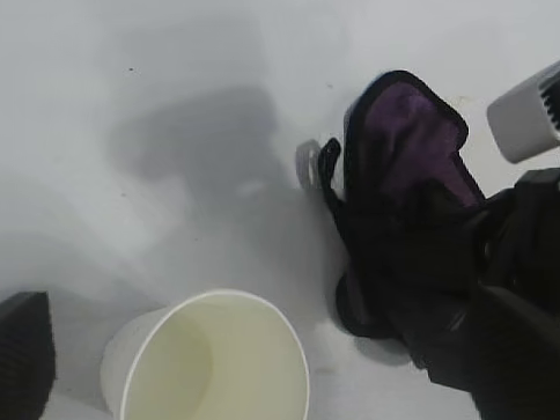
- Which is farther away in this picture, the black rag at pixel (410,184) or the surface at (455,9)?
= surface at (455,9)
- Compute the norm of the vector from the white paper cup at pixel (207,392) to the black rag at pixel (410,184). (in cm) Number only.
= 14.5
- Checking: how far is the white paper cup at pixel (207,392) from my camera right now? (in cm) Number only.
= 28.2
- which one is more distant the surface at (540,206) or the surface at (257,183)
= surface at (257,183)
